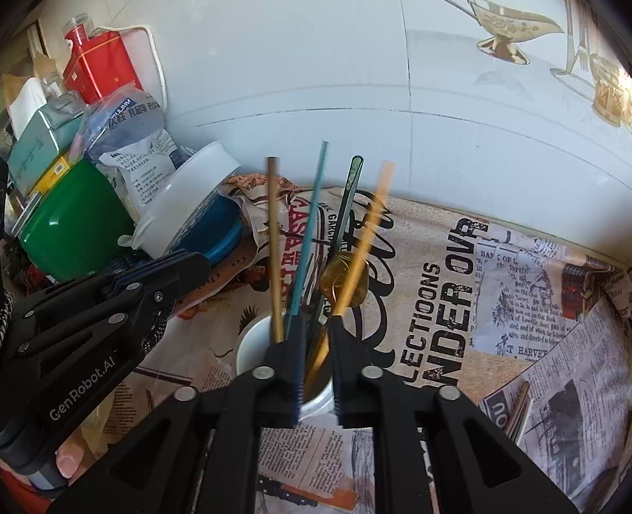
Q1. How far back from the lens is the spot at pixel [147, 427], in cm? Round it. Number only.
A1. 5

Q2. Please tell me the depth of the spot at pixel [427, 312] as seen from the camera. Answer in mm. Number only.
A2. 269

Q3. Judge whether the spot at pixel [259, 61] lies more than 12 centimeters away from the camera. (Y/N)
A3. Y

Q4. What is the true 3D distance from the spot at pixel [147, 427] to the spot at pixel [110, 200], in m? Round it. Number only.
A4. 0.39

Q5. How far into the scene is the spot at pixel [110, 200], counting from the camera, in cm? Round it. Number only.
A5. 29

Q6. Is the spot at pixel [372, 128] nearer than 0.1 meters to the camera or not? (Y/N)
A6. N

